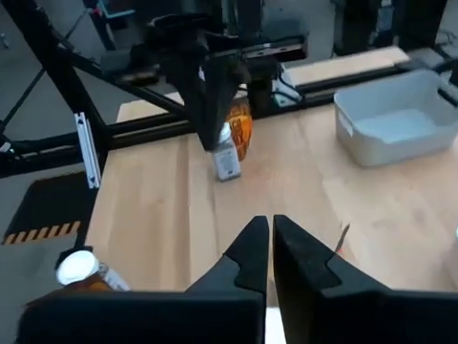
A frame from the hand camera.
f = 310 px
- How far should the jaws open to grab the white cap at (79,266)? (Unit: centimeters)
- 4.5 cm
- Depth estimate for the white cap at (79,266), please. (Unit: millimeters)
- 363 mm
